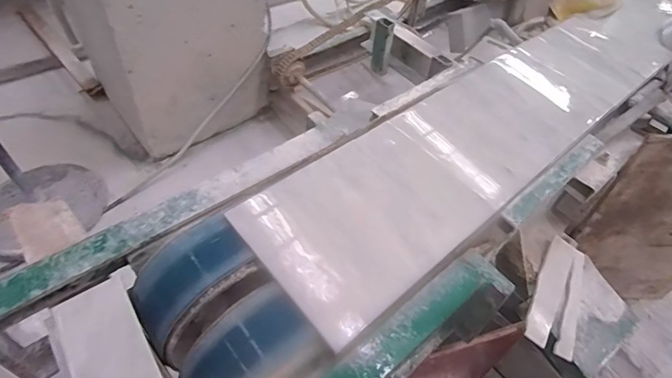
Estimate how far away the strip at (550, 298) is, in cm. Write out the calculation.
Edge pixels: (559, 235), (544, 348)
Actual size ≈ 29.7 cm
Size in the image = sqrt((559 - 544)^2 + (348 - 235)^2) = 114 px
Focal length ≈ 430 px
Depth = focal length * actual size / size in the image = 430 * 29.7 / 114 = 112.0 cm
